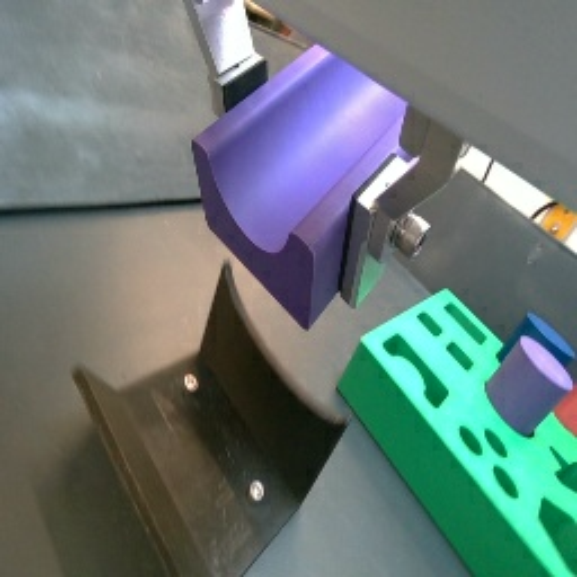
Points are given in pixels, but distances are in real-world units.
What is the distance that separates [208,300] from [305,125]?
22.0 cm

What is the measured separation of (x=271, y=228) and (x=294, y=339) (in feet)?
0.765

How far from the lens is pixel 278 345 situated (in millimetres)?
344

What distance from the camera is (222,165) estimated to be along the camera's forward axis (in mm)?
129

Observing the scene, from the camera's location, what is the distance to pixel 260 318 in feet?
1.174

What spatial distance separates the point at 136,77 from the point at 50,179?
0.137 m

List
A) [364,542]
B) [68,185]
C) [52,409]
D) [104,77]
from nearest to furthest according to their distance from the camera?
[52,409]
[364,542]
[68,185]
[104,77]

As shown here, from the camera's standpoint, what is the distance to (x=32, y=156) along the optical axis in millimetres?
313

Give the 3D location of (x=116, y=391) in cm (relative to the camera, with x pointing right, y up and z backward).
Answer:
(-11.1, -5.2, -23.4)

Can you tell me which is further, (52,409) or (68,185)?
(68,185)

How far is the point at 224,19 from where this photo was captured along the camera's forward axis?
130mm

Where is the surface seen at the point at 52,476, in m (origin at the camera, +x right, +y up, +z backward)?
(-0.129, -0.079, -0.195)

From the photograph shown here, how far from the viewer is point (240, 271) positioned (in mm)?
393

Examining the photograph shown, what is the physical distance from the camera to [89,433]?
21.7cm

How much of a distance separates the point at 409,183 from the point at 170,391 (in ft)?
0.678

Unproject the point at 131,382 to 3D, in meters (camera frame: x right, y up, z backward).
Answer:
(-0.108, -0.051, -0.252)

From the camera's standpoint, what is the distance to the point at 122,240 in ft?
1.129

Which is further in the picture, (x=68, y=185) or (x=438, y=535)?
(x=68, y=185)

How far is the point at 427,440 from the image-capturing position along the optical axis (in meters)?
0.283

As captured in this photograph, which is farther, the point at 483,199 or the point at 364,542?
the point at 483,199

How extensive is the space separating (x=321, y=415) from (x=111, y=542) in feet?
0.418

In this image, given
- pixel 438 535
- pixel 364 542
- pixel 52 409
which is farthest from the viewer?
pixel 438 535

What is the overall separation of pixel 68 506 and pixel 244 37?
0.655 feet
